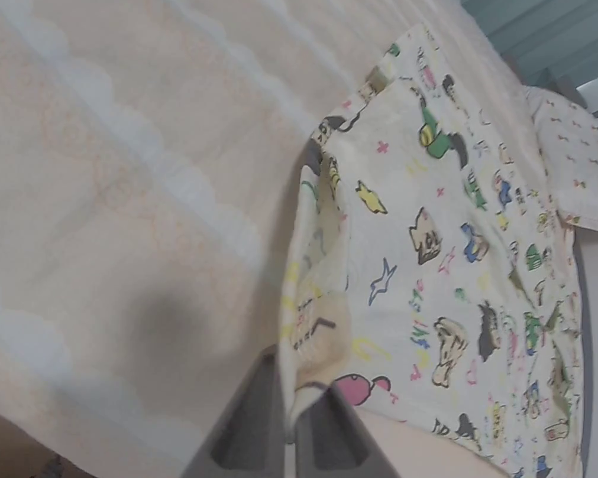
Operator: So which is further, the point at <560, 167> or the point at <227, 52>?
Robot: The point at <560, 167>.
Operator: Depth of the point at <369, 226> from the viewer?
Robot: Roughly 5.6 inches.
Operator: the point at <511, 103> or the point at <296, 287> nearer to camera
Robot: The point at <296, 287>.
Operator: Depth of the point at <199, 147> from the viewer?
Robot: Roughly 4.7 inches.
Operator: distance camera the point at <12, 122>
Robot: Roughly 3.0 inches.
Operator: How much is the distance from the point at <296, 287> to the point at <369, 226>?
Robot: Roughly 2.1 inches.
